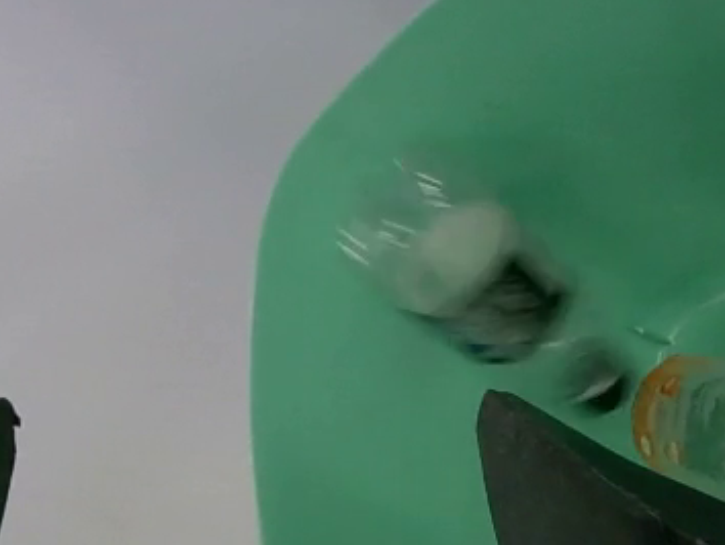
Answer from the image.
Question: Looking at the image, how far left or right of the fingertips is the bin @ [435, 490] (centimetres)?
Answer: 7 cm to the right

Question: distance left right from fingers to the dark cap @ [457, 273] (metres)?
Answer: 0.08 m to the right

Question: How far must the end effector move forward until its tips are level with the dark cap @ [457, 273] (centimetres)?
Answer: Around 14 cm

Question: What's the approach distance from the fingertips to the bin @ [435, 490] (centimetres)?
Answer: Around 7 cm

